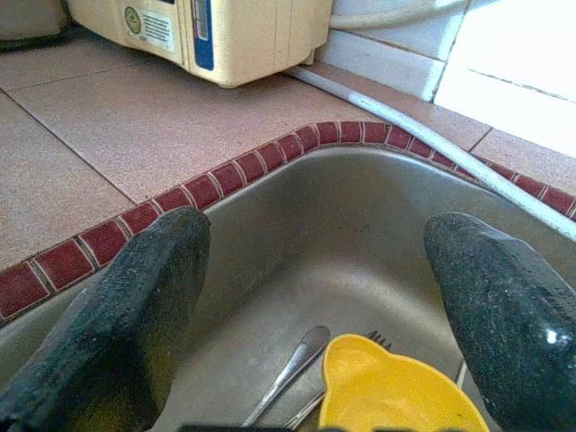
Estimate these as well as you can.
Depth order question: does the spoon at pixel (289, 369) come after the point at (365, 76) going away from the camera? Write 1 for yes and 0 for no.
0

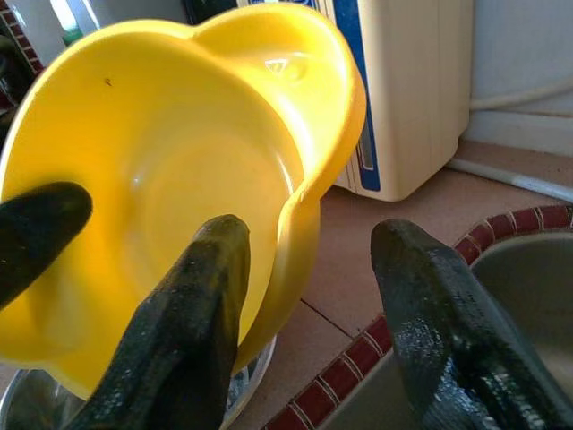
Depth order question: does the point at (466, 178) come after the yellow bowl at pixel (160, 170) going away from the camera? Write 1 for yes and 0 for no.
1

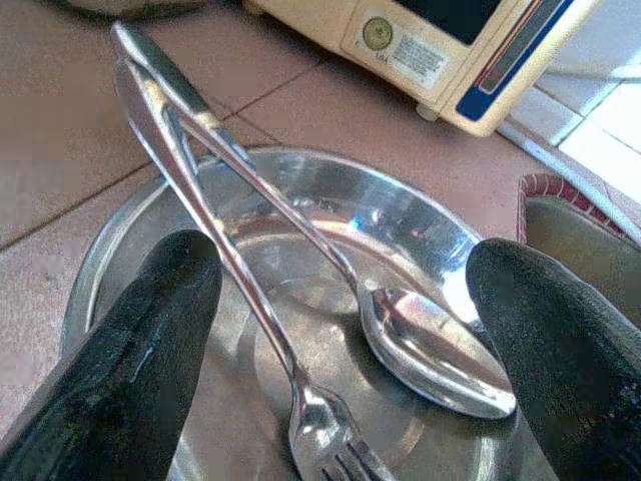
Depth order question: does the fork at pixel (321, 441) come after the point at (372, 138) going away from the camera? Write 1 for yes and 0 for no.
0

